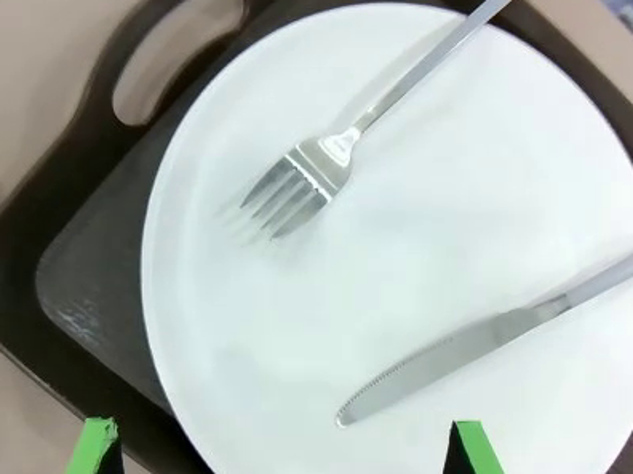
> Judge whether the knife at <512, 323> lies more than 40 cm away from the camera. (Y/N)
N
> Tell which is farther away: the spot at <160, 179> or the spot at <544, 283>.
spot at <544, 283>
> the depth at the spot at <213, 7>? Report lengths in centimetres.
26
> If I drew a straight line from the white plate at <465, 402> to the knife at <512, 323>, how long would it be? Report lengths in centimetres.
4
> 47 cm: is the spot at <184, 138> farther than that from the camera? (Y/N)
N
